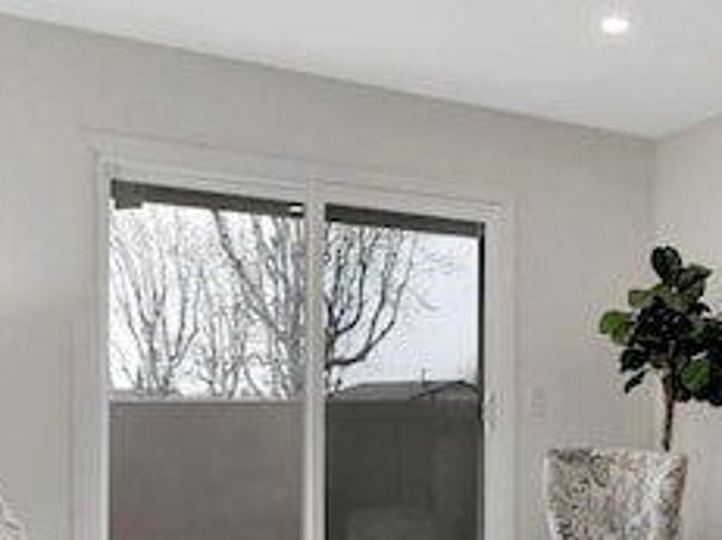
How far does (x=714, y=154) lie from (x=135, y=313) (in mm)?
2763

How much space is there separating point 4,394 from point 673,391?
2.65 meters

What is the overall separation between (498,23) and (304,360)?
1645 millimetres

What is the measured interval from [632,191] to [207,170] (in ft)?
7.04

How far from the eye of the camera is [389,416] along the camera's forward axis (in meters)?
4.30

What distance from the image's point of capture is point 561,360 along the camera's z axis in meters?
4.48

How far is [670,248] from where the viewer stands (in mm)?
4421

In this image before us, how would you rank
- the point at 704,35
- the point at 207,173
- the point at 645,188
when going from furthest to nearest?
the point at 645,188, the point at 207,173, the point at 704,35

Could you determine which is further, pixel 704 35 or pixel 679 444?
pixel 679 444

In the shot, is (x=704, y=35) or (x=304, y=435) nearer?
(x=704, y=35)

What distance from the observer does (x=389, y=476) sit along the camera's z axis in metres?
4.29

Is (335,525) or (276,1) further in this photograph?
(335,525)

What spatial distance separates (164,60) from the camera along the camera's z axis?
4.04 meters

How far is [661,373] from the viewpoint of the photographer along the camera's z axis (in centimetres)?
407

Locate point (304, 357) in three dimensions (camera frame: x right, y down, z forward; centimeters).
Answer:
(-22, 39, 414)

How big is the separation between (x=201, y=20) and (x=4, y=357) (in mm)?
1421

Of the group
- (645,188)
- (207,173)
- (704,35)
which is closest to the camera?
(704,35)

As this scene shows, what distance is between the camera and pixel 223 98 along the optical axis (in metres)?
4.11

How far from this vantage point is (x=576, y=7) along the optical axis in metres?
3.29

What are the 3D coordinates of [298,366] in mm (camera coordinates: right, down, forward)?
(-243, 432, 4154)

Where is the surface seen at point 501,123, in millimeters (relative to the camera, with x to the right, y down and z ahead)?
(703, -709, 4531)

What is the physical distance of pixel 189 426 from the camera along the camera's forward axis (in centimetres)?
415

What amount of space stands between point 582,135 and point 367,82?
1.17m
